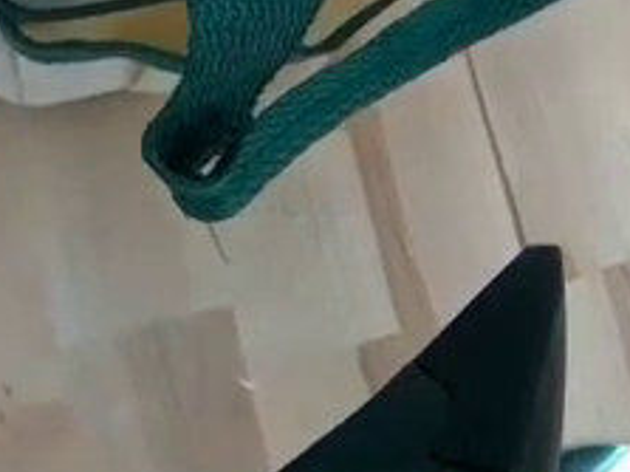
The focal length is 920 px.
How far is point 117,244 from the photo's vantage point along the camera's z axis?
269 millimetres

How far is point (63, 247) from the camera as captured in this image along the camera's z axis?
26.7cm

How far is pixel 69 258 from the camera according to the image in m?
0.266

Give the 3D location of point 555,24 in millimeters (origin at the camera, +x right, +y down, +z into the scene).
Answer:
(80, -71, 300)

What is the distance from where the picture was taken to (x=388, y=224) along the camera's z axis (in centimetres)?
28.0

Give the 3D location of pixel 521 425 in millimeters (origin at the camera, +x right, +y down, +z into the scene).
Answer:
(15, 13, 66)

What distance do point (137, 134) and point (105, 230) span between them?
28 mm

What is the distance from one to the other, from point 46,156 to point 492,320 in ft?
0.677

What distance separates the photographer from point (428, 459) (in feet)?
0.205

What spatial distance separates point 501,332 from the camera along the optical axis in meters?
0.081

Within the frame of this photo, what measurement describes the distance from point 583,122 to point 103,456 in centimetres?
17.1

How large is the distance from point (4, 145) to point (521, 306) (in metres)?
0.210

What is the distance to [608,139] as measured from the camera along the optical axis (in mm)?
296

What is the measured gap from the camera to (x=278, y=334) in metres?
0.271

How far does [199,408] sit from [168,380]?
0.44 inches

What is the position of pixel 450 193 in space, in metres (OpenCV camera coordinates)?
(0.042, -0.013, 0.285)

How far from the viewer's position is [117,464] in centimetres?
26.0
